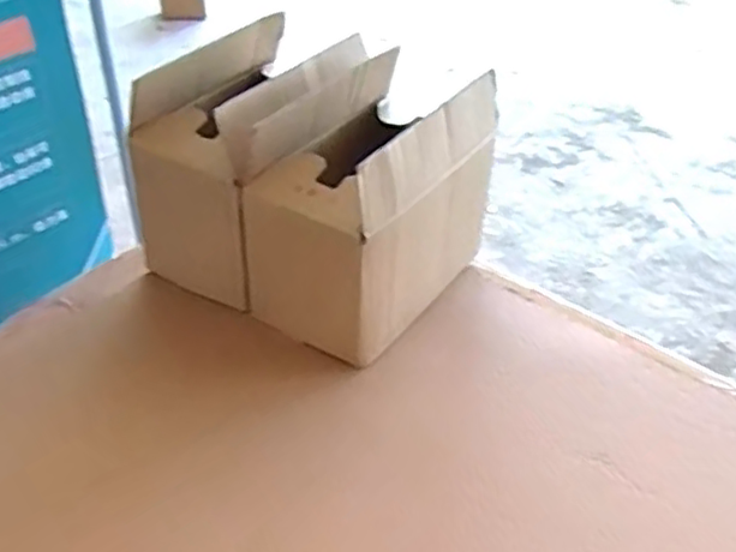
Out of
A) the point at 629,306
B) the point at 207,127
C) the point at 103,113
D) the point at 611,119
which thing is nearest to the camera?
the point at 207,127

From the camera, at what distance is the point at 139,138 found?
706mm

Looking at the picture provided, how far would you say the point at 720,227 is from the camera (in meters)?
2.212

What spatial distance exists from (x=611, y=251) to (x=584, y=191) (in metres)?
0.263

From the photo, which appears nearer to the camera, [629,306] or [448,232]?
[448,232]

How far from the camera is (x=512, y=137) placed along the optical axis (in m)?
2.449

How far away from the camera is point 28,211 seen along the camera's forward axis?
1000 mm

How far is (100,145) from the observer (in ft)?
3.532

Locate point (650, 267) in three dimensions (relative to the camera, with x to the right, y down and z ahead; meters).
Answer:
(0.767, -0.024, 2.068)

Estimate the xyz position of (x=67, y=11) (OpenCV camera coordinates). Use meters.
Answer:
(-0.359, -0.317, 0.919)

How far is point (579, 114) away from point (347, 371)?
7.054ft

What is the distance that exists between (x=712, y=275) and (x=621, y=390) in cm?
150.6

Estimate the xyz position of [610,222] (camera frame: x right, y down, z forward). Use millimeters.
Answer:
(700, -154, 2198)

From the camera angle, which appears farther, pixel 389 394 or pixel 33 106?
pixel 33 106

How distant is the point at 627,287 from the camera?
6.615 ft

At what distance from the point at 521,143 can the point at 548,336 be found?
1782 mm

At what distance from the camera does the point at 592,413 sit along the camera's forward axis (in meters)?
0.692

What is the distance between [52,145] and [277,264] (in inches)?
17.19

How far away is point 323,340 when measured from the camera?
2.399ft

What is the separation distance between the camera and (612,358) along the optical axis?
740mm

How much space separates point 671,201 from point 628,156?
234mm

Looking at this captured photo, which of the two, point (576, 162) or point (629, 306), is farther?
point (576, 162)

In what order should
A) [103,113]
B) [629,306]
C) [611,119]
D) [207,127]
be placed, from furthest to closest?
[611,119] > [629,306] > [103,113] > [207,127]
